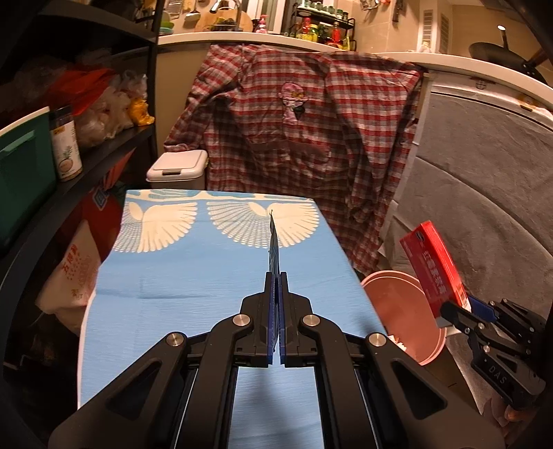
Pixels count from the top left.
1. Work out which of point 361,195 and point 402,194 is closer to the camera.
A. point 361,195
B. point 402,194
B
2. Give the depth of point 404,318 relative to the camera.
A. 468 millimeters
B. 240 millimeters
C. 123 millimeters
A
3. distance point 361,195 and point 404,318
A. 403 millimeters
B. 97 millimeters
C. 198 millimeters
A
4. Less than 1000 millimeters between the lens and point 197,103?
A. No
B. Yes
B
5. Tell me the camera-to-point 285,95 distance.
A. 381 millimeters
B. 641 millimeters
B
